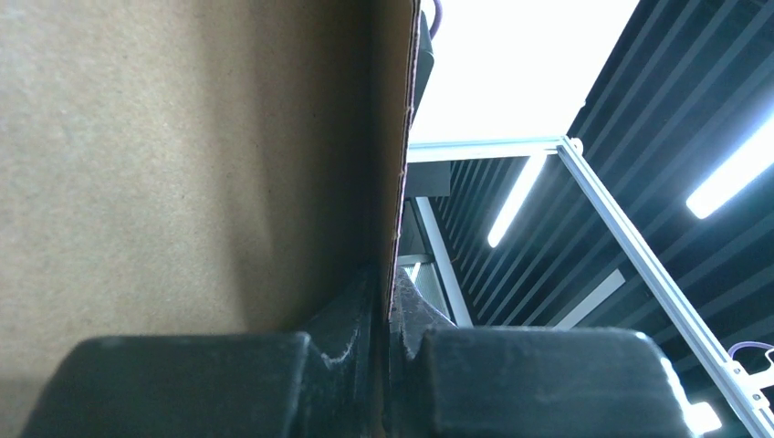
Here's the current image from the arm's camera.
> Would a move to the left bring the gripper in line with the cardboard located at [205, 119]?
yes
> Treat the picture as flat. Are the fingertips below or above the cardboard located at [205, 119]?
below
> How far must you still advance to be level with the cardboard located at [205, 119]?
2 centimeters
